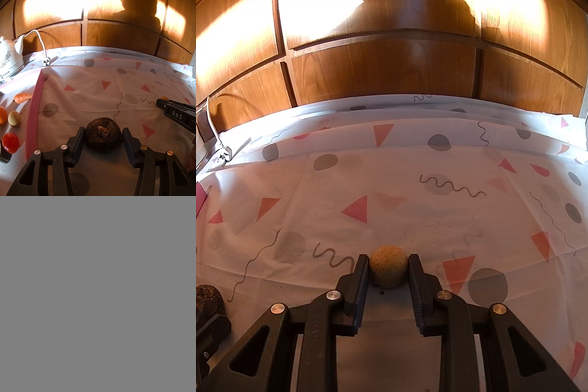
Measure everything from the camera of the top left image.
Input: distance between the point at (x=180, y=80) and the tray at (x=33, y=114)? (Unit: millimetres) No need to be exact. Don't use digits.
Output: five hundred twenty-two millimetres
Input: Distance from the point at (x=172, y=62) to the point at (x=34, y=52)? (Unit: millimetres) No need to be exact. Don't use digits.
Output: seven hundred fifty-seven millimetres
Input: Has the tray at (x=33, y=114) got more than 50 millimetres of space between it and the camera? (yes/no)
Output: yes
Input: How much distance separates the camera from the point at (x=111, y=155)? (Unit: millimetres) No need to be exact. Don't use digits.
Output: ninety-nine millimetres
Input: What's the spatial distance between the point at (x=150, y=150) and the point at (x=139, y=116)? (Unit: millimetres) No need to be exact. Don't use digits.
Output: ninety-two millimetres
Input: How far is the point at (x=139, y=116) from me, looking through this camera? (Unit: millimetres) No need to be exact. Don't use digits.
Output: one hundred forty-nine millimetres
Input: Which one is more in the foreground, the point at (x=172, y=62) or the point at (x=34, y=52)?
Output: the point at (x=34, y=52)
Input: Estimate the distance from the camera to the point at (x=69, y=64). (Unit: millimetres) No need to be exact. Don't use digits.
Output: two hundred sixty-three millimetres
